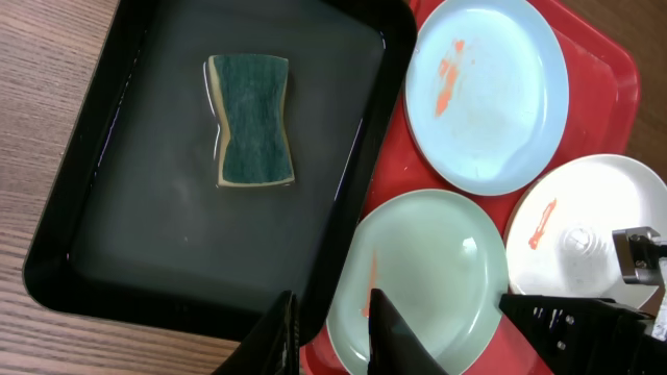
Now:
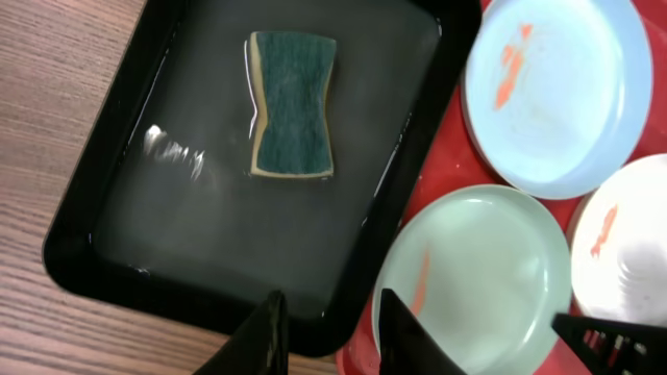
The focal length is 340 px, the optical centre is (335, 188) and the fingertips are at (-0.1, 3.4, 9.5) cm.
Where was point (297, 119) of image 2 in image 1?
[258, 133]
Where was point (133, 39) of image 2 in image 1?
[99, 65]
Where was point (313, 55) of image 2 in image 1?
[267, 74]
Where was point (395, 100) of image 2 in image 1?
[347, 109]
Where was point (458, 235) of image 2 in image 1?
[404, 235]
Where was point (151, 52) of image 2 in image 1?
[116, 78]
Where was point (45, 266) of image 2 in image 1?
[26, 286]
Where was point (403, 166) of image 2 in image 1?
[359, 168]
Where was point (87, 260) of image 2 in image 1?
[64, 278]
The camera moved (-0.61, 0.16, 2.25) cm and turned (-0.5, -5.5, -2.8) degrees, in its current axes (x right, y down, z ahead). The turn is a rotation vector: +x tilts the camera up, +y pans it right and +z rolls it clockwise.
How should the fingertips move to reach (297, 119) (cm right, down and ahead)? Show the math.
Match in image 1: (258, 133)
Lens distortion: small
Corrected for the turn = (258, 133) rotated by (0.5, 5.5, 2.8) degrees = (294, 128)
Parallax in y = 128 - 119 = 9 px, too small to triangulate
Estimated depth ~ 21.5 cm
Right of the camera = (x - centre x) * depth / focal length = (297 - 335) * 21.5 / 340 = -2.4 cm
Down from the camera = (y - centre y) * depth / focal length = (119 - 188) * 21.5 / 340 = -4.4 cm
From the fingertips = (right, down, depth) - fingertips = (-2.4, -4.4, 21.5) - (-0.1, 3.4, 9.5) = (-2.3, -7.8, 12.0) cm
Would closing now pinch that exact spot? no
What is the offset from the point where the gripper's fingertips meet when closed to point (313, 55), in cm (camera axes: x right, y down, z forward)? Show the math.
Match in image 1: (267, 74)
Lens distortion: small
Corrected for the turn = (267, 74) rotated by (0.5, 5.5, 2.8) degrees = (306, 70)
Parallax in y = 70 - 55 = 15 px
Pixels from centre = 70 - 188 = -118 px
Depth = (focal length * move down - pixels from centre * move ahead) / parallax = (340 * 0.16 - (-118) * 2.25) / 15 = (54.4 - (-265.5)) / 15 = 319.9 / 15 = 21.3 cm
Right of the camera = (x - centre x) * depth / focal length = (313 - 335) * 21.3 / 340 = -1.4 cm
Down from the camera = (y - centre y) * depth / focal length = (55 - 188) * 21.3 / 340 = -8.3 cm
From the fingertips = (right, down, depth) - fingertips = (-1.4, -8.3, 21.3) - (-0.1, 3.4, 9.5) = (-1.3, -11.7, 11.8) cm
Would closing now pinch that exact spot? no
